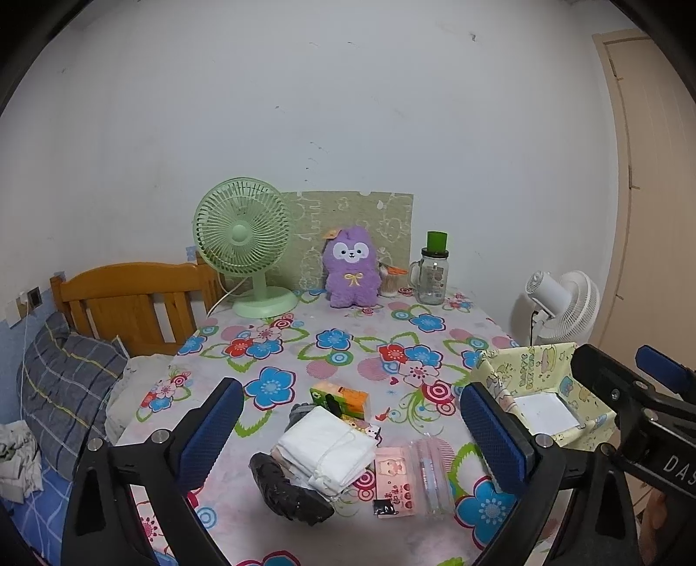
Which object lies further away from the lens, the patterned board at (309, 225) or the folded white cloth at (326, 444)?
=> The patterned board
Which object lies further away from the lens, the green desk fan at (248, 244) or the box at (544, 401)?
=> The green desk fan
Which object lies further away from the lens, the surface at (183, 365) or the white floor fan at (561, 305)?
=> The white floor fan at (561, 305)
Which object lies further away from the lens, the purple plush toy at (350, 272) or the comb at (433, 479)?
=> The purple plush toy
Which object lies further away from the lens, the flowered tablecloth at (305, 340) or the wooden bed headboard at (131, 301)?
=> The wooden bed headboard
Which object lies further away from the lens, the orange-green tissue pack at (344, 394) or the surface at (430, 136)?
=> The surface at (430, 136)
